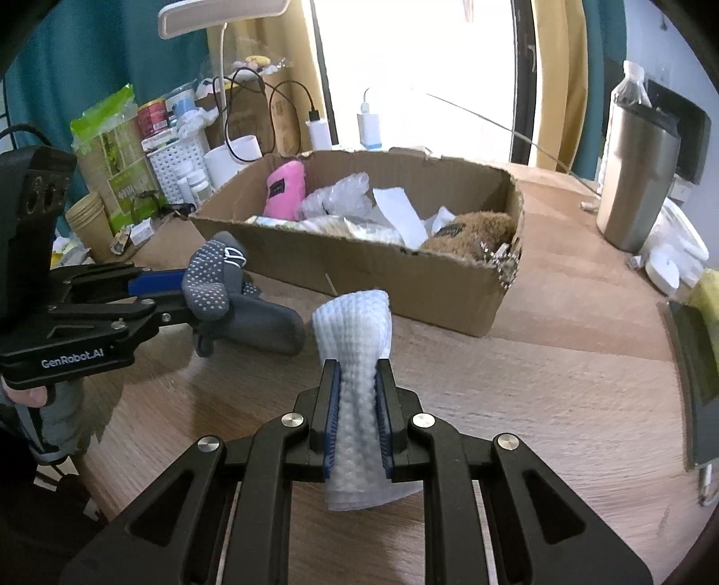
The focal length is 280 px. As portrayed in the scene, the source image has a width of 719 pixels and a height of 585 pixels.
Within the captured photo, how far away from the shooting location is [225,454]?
2.56 inches

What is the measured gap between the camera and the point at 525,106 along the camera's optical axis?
769 mm

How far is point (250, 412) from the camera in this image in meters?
0.15

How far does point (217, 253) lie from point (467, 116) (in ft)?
4.34

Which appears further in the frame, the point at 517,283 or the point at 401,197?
the point at 401,197

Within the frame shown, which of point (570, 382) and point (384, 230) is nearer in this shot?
point (570, 382)

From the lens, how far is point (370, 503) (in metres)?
0.09

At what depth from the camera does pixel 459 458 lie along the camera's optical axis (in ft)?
0.20

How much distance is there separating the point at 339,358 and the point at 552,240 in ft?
0.79

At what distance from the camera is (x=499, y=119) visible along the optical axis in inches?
37.09

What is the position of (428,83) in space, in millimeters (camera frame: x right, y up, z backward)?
(319, 926, -924)

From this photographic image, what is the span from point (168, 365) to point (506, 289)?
0.24 meters

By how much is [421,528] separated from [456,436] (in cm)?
7.7

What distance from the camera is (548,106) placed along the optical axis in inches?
21.30

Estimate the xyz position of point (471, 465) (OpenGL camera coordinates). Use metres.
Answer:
(0.033, -0.049, -0.063)

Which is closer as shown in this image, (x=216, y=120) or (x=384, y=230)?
(x=384, y=230)

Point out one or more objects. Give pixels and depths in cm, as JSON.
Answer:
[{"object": "folded white waffle cloth", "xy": [355, 324], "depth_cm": 12.9}]

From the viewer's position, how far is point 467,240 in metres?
0.15
